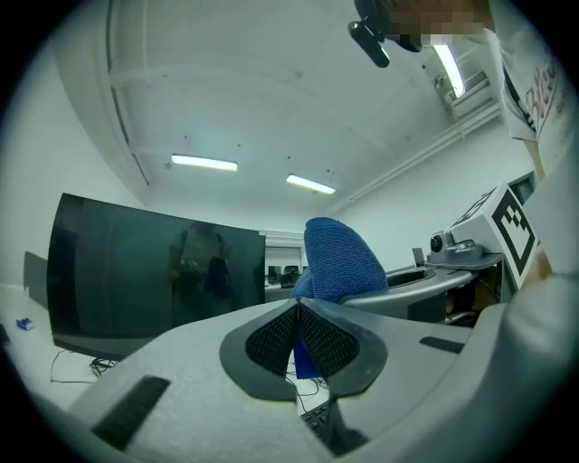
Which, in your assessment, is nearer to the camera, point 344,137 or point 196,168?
point 344,137

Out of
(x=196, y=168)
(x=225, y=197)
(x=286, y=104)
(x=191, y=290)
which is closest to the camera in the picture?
(x=191, y=290)

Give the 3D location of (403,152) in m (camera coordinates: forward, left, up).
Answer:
(2.364, -2.479, 1.790)

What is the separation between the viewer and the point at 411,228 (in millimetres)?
2233

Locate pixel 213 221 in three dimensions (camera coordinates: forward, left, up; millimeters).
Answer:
(3061, 1951, 240)

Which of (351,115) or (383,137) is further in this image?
(383,137)

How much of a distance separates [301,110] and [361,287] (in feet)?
8.62

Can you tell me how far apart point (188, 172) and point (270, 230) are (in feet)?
8.18

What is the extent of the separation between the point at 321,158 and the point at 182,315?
3245 mm

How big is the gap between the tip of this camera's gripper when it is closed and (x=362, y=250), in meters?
0.06

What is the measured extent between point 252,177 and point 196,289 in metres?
3.35

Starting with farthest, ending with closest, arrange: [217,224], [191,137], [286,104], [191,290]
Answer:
[191,137] > [286,104] > [217,224] > [191,290]

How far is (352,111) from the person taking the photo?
174.1 centimetres

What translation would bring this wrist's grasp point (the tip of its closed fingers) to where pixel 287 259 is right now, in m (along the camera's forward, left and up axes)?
(3.752, 0.197, -0.757)

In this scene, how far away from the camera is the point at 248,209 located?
350.1cm

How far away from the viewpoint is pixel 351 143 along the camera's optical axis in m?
2.38

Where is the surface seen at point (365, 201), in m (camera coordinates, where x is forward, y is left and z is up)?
(3.257, -1.833, 0.768)

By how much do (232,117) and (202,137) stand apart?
77.4 centimetres

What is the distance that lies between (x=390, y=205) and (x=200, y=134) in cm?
414.9

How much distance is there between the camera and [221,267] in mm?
326

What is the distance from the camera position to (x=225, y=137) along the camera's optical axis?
6.927ft

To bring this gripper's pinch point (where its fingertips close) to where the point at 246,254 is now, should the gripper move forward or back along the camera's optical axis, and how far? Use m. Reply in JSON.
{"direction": "forward", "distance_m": 0.271}

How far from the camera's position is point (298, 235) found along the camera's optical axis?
3.65 metres

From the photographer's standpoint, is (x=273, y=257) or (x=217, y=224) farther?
(x=273, y=257)

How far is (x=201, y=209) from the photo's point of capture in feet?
9.87

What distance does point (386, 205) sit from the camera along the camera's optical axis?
2743mm

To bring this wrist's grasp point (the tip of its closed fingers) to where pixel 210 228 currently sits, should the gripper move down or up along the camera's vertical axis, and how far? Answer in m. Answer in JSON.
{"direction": "up", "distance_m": 0.060}
